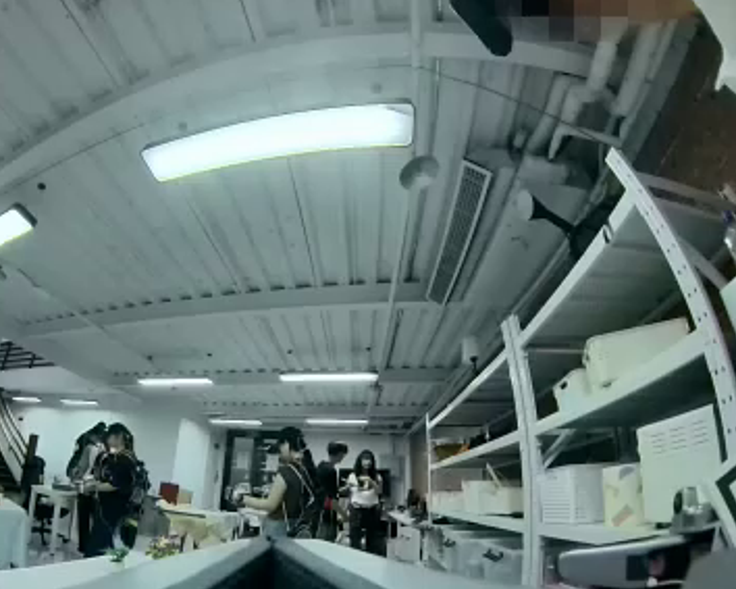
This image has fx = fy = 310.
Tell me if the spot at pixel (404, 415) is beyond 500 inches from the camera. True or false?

False.

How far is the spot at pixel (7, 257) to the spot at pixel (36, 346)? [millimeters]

The distance is about 2072 millimeters.

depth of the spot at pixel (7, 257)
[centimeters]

Maybe 181.6 centimeters.

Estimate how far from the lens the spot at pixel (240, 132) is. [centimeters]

That's 128.0 centimeters.

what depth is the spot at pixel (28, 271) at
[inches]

Its depth is about 80.3 inches.

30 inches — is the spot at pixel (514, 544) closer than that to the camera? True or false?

False.

